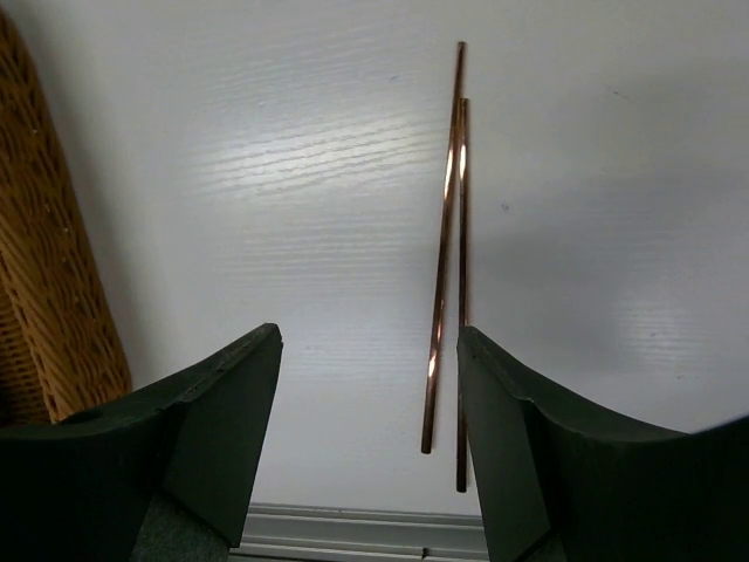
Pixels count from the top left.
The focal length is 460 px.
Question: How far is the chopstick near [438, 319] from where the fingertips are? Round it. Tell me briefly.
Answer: From the end effector fingertips to the chopstick near [438, 319] it is 12 cm.

